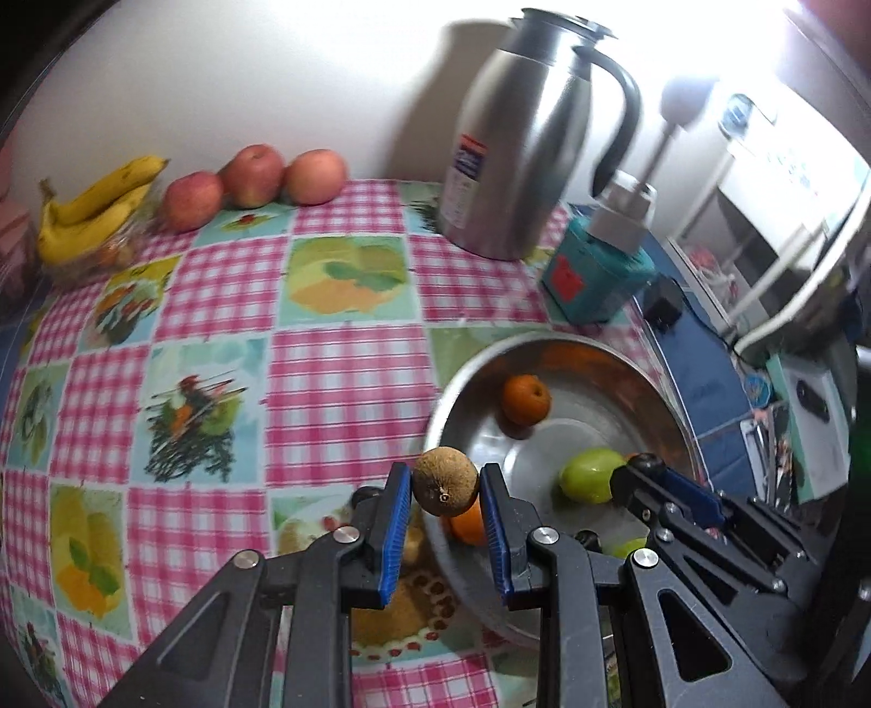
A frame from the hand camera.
d(the teal box at column 591, row 279, the steel bowl at column 606, row 404) (centimeters):
11.2
the orange at column 524, row 394 est. width (centimeters):
3.6
front-most of the steel bowl, the brown round fruit at column 442, row 475:
brown round fruit
estimated depth of the orange at column 524, row 394 (centimeters):
22.9
viewer distance to the teal box (centimeters):
26.5
